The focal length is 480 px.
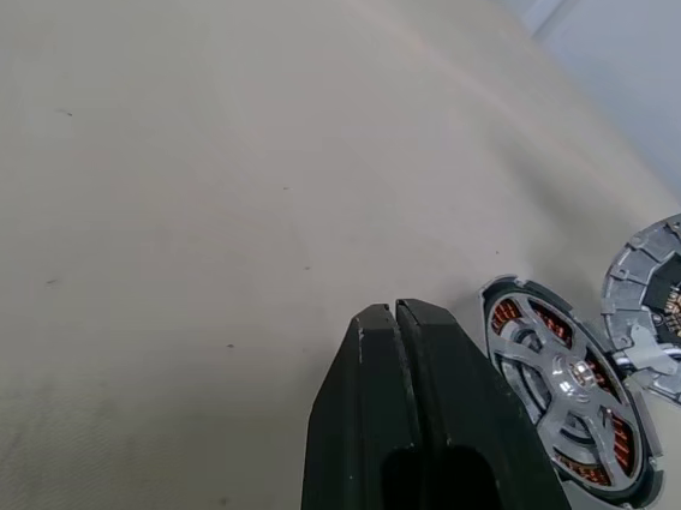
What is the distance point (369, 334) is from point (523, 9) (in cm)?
105.0

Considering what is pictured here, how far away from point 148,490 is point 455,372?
7.9cm

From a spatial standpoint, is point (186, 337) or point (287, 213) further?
point (287, 213)

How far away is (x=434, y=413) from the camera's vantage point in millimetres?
64

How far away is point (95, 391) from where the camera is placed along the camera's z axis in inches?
4.38

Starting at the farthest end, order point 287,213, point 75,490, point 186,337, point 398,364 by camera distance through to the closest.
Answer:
point 287,213, point 186,337, point 75,490, point 398,364

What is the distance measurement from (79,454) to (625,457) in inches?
6.62

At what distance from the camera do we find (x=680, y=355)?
0.19 m

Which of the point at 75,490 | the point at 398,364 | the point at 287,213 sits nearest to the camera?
the point at 398,364

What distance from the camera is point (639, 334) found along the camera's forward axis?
0.659ft

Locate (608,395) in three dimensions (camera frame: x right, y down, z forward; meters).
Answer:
(0.103, 0.054, 0.178)

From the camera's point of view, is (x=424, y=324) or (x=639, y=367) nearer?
(x=424, y=324)

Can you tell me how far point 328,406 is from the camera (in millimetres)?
70

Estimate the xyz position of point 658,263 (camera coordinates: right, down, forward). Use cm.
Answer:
(14.1, 0.4, 20.6)

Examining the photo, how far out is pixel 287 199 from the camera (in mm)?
189

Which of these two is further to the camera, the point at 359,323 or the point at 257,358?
the point at 257,358

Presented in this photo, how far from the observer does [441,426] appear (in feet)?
0.20

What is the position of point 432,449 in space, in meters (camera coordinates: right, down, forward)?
(0.012, 0.026, 0.062)

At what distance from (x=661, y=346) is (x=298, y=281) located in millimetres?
154

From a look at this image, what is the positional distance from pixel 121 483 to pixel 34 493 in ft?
0.05

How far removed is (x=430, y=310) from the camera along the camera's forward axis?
90 mm

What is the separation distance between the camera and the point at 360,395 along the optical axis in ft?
0.22

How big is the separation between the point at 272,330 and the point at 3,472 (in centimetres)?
7.5
